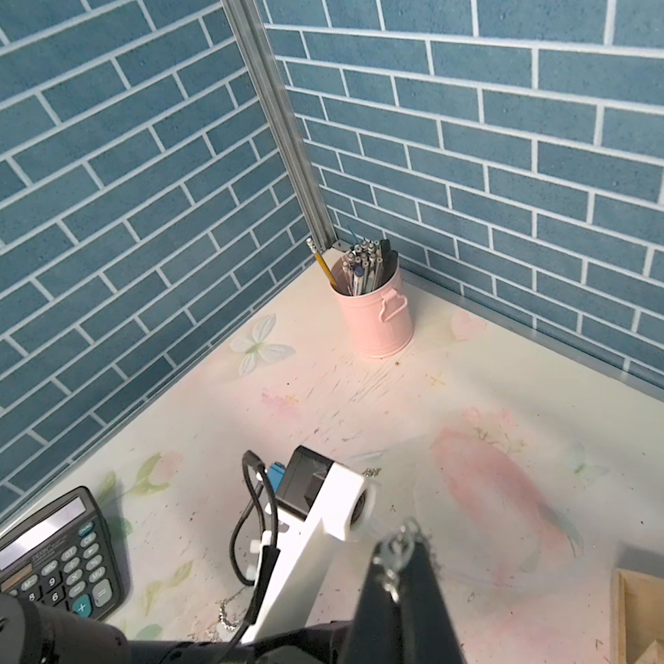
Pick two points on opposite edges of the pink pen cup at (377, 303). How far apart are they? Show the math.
Physical size ≈ 8.5 cm
Opposite edges: (342, 312), (406, 297)
Apparent size = √((406 − 342)² + (312 − 297)²) = 66 px
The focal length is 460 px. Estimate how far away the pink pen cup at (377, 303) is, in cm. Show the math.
Depth = focal length × physical size ÷ apparent size = 460 × 8.5 ÷ 66 = 59.2 cm
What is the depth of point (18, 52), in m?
0.49
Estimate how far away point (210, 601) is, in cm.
47.5
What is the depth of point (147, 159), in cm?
62.3
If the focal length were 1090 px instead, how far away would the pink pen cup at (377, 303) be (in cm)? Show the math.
Depth = focal length × physical size ÷ apparent size = 1090 × 8.5 ÷ 66 = 140.4 cm
